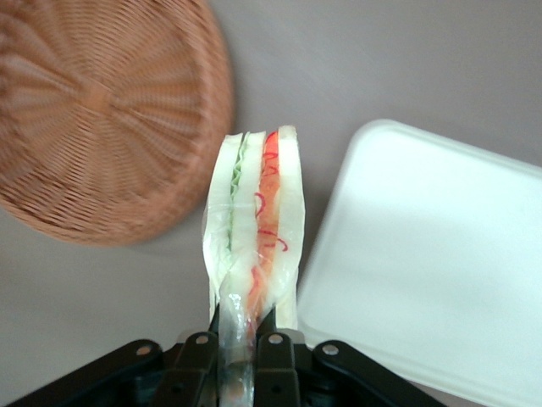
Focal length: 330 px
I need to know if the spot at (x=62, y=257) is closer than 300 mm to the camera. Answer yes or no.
No.
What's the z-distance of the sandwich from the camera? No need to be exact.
149 mm.
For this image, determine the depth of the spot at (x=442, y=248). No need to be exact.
351 mm.
